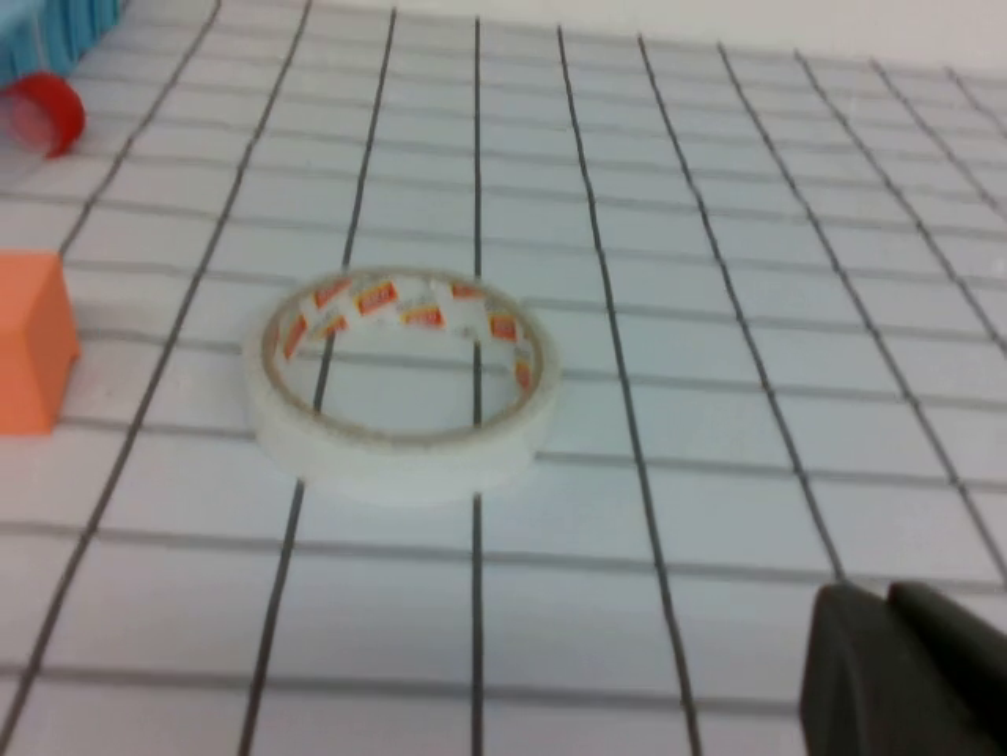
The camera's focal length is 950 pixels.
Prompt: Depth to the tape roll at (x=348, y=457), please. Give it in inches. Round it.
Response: about 10 in

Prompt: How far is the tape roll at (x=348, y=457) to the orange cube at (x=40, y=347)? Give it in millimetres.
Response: about 86 mm

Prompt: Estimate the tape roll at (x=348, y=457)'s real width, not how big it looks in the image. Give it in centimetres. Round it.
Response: about 9 cm

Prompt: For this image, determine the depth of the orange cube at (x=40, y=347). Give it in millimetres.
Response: about 252 mm

